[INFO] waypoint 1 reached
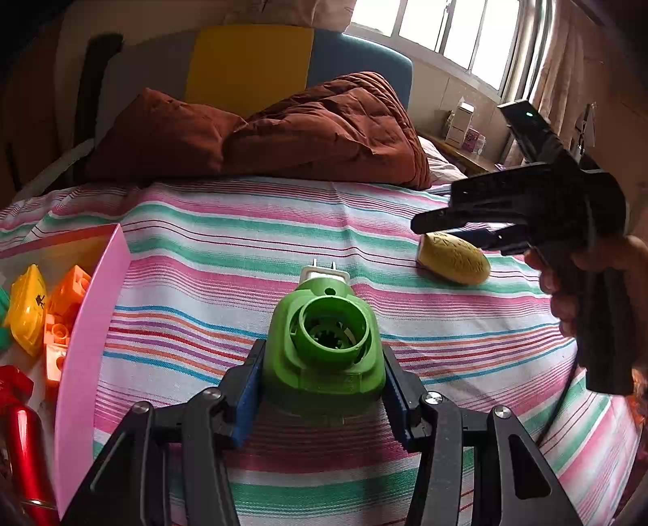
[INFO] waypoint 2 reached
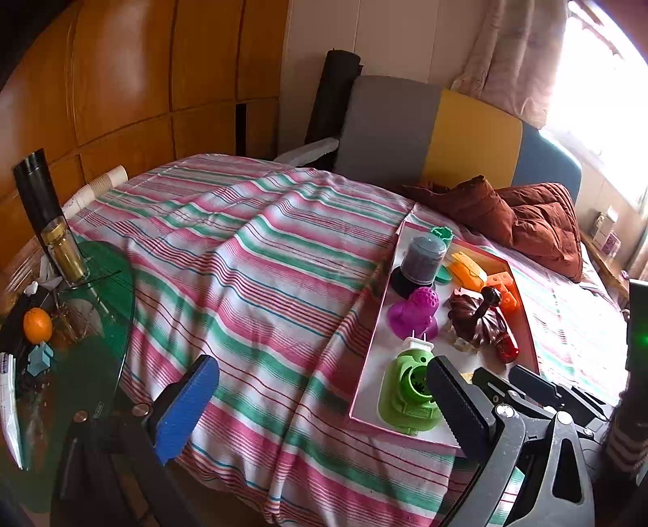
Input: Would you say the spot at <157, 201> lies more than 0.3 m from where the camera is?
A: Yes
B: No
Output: A
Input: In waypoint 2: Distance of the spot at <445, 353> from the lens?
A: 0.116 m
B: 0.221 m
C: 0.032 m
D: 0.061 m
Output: B
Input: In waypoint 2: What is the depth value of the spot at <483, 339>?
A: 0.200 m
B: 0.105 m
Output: A
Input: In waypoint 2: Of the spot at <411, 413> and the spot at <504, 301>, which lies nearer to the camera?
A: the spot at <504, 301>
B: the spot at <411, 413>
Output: B
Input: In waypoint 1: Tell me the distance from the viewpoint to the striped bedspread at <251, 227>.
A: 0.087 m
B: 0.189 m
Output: B
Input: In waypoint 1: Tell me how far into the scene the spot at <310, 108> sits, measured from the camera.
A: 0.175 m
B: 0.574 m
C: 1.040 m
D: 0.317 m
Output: D
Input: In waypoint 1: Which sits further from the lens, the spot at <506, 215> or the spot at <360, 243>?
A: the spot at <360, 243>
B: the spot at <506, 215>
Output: A
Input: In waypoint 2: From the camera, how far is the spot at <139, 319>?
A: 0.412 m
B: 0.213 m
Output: B
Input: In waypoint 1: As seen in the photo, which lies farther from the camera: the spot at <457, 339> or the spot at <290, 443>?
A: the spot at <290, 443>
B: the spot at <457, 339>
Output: B
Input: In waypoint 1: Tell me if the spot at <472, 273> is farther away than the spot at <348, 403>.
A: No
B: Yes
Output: B
